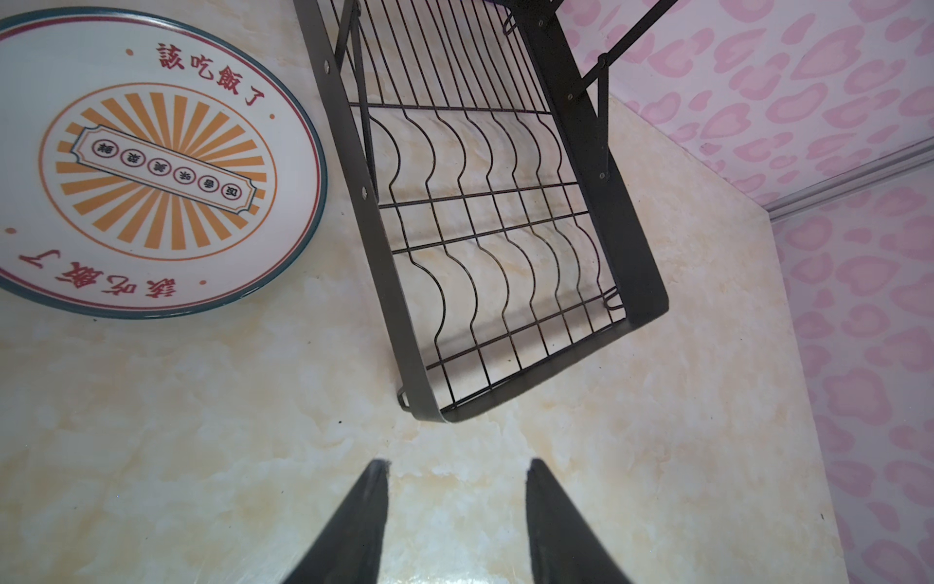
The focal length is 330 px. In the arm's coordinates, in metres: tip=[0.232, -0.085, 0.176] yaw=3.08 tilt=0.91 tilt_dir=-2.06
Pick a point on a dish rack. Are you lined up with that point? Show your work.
Dish rack: at (513, 268)
Spot straight below the gripper: (347, 437)
Offset right in the image ~ 0.149 m
Offset up in the image ~ 0.145 m
Image right, in the arm's axes = (cos(yaw), sin(yaw)) = (cos(3.08), sin(3.08)) = (-0.998, 0.062)
Image up, in the arm's axes = (-sin(yaw), cos(yaw)) = (-0.062, -0.998)
Move = offset right * image right + offset up * image up = 0.149 * (-0.998, 0.062) + 0.145 * (-0.062, -0.998) = (-0.158, -0.135) m
Target = tip + move = (0.232, -0.085) + (-0.158, -0.135) = (0.074, -0.220) m
Distance to move = sqrt((-0.158)**2 + (-0.135)**2) = 0.208 m
Lined up (within 0.02 m)? 0.208 >= 0.02, so no
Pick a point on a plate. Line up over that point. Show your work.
Plate: at (163, 171)
Spot straight below the gripper: (347, 437)
Offset right in the image ~ -0.138 m
Offset up in the image ~ 0.162 m
Image right, in the arm's axes = (cos(yaw), sin(yaw)) = (cos(3.08), sin(3.08)) = (-0.998, 0.062)
Image up, in the arm's axes = (-sin(yaw), cos(yaw)) = (-0.062, -0.998)
Move = offset right * image right + offset up * image up = -0.138 * (-0.998, 0.062) + 0.162 * (-0.062, -0.998) = (0.128, -0.170) m
Target = tip + move = (0.232, -0.085) + (0.128, -0.170) = (0.360, -0.255) m
Distance to move = sqrt(0.128**2 + (-0.170)**2) = 0.213 m
Lined up to begin with (within 0.02 m)? 0.213 >= 0.02, so no
